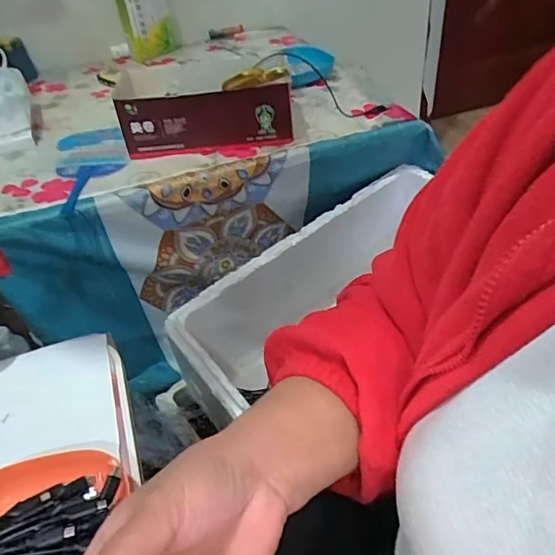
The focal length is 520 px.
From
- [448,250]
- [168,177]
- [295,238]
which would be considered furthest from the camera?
[295,238]

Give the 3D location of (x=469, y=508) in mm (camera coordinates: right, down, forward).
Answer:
(88, 106, 239)

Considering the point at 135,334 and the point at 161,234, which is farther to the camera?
the point at 135,334

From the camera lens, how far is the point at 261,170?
77.1 cm

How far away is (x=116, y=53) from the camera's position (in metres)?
1.05

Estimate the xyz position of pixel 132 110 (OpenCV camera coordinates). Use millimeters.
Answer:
(-202, -233, 720)

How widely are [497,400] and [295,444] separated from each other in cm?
11.2

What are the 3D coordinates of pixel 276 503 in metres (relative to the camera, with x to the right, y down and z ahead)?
(-0.001, 0.117, 0.270)

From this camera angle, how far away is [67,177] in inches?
29.22

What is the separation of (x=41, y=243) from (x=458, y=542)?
0.64 metres

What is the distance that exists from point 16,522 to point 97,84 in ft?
2.75

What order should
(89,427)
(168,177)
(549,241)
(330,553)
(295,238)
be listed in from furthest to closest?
(295,238), (168,177), (89,427), (330,553), (549,241)

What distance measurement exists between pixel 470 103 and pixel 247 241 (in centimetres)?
139.7

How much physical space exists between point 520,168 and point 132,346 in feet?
2.55

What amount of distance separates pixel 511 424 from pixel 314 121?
672mm

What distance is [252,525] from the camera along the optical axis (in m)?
0.27

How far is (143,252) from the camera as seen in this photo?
2.573ft

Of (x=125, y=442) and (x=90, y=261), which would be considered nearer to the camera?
(x=125, y=442)

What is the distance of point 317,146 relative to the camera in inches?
31.04

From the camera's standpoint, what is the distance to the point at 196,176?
0.74 metres

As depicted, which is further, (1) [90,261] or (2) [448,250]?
(1) [90,261]

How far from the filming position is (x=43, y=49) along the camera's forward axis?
3.343 feet

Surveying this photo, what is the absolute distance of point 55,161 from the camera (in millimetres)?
782
